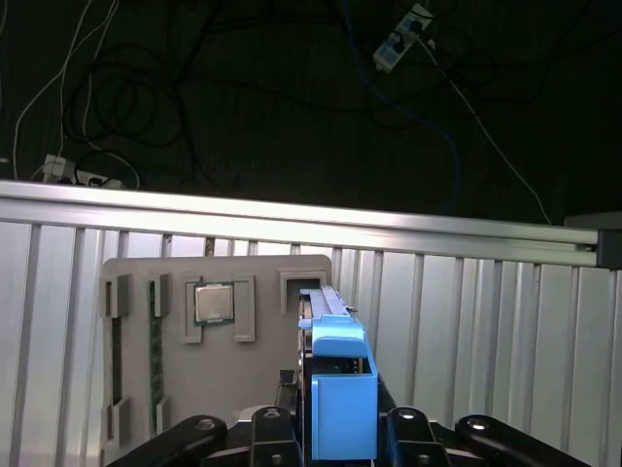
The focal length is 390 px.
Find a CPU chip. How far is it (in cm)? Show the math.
Location: (215, 303)
Endpoints: (214, 283), (214, 322)
Size in the image = 322 − 283 = 39 px
Real size ≈ 3.5 cm
Depth = focal length × real size / size in the image = 390 × 3.5 / 39 = 35.0 cm
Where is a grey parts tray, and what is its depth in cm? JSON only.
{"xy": [137, 277], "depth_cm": 34.4}
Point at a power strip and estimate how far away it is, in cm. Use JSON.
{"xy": [397, 46], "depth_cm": 121.4}
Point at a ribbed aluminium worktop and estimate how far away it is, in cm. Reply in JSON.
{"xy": [466, 322], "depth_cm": 37.3}
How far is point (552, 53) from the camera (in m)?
1.250
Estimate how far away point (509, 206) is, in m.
1.246
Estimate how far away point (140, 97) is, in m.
1.184
